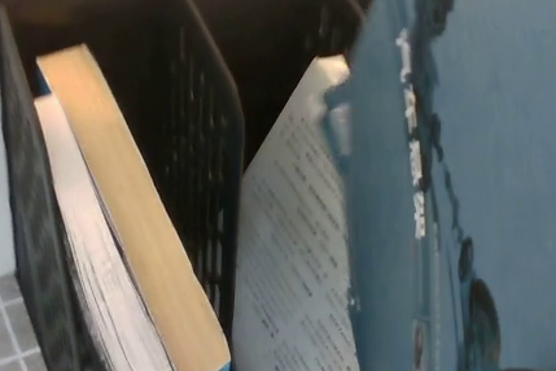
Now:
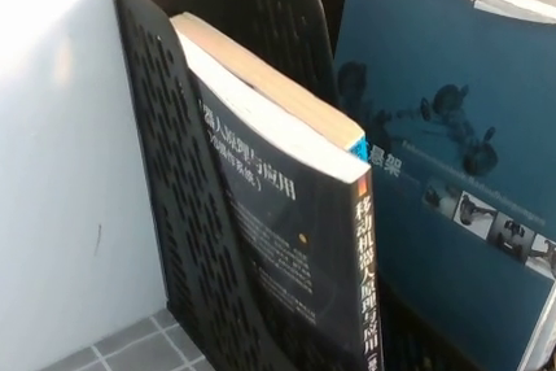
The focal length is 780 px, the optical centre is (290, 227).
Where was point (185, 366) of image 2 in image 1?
[16, 358]
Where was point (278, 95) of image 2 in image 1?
[146, 281]
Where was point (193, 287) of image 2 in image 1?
[37, 305]
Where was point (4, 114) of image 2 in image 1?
out of view
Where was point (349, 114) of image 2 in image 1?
[254, 177]
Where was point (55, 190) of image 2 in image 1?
out of view
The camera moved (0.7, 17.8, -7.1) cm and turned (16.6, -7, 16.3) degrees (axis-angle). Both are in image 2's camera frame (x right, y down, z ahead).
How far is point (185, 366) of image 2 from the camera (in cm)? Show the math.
Match in image 1: (16, 358)
Lens distortion: small
With the camera's turn undone = (16, 358) rotated by (-16.6, 7, -16.3) degrees = (179, 665)
Shift in y = 665 - 366 = 299 px
Pixels from centre = 665 - 227 = 438 px
Depth = (focal length × move down - pixels from centre × move ahead) / shift = (780 × 17.8 - 438 × (-7.1)) / 299 = (13884 - (-3109.8)) / 299 = 16993.8 / 299 = 56.8 cm
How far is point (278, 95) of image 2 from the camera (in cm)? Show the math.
Match in image 1: (146, 281)
Lens distortion: small
With the camera's turn undone = (146, 281) rotated by (-16.6, 7, -16.3) degrees = (291, 542)
Shift in y = 542 - 95 = 447 px
Pixels from centre = 542 - 227 = 315 px
Depth = (focal length × move down - pixels from centre × move ahead) / shift = (780 × 17.8 - 315 × (-7.1)) / 447 = (13884 - (-2236.5)) / 447 = 16120.5 / 447 = 36.1 cm
